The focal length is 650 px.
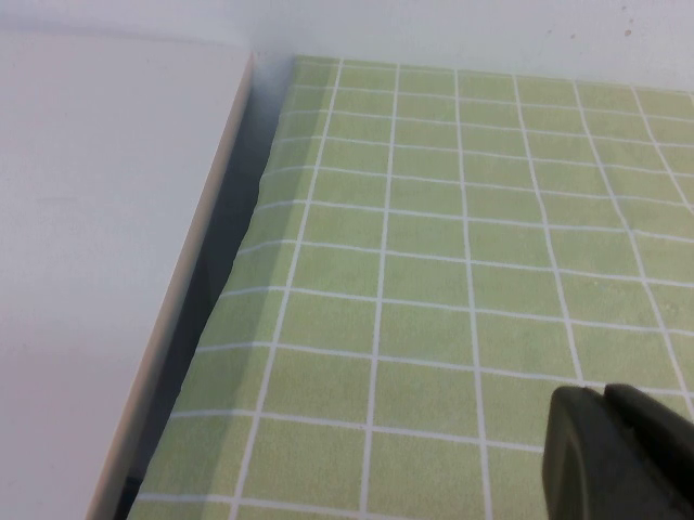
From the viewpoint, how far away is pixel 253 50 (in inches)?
23.88

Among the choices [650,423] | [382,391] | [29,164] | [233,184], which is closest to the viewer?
[650,423]

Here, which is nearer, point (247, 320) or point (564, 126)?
point (247, 320)

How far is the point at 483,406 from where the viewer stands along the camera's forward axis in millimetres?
311

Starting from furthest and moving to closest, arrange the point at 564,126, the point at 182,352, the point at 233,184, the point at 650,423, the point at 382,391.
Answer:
the point at 233,184 → the point at 564,126 → the point at 182,352 → the point at 382,391 → the point at 650,423

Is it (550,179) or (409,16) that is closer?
(550,179)

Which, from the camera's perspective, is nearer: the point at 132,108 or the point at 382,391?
the point at 382,391

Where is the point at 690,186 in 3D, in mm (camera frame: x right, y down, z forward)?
(250, -59, 475)

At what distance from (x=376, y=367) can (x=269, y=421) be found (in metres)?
0.061

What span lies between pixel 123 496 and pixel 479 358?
18.2cm

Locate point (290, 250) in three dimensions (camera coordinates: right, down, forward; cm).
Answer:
(-3.2, -1.1, 39.0)

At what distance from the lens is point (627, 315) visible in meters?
0.367

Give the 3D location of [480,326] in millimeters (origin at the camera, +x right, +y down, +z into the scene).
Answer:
(74, 31, 352)

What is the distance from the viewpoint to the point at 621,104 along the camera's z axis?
571mm

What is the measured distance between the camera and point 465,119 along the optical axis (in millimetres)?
533

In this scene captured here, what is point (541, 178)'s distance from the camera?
0.471 metres

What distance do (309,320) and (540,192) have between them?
207mm

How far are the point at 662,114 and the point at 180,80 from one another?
408 mm

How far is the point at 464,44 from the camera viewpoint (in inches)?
23.29

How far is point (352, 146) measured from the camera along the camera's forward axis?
488 millimetres

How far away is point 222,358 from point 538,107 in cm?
37.1

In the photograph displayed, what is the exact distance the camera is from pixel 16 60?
1.842 ft

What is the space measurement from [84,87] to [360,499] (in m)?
0.416
